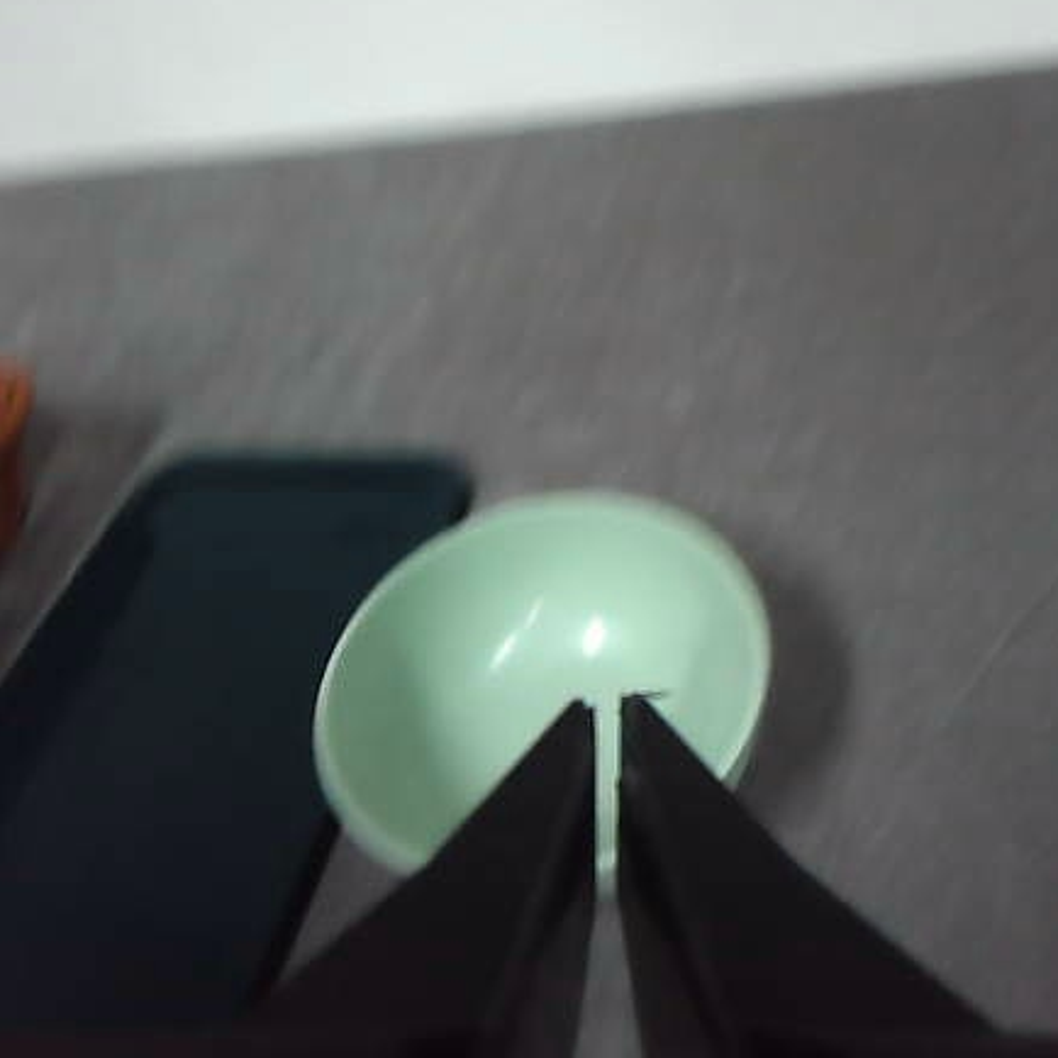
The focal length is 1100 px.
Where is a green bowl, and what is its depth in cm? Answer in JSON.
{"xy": [564, 596], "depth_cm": 39.0}
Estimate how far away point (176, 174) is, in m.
0.766
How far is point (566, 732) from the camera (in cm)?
11.5
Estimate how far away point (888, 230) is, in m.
0.540
